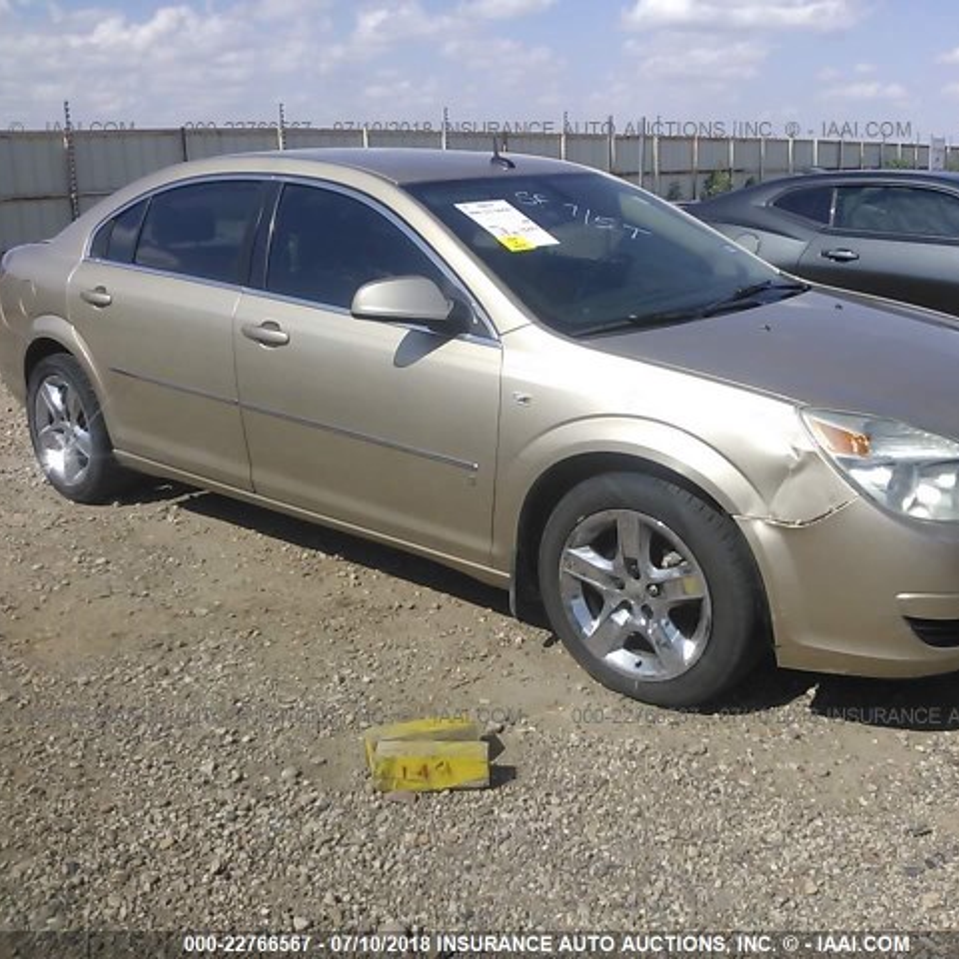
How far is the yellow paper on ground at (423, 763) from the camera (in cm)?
322.5
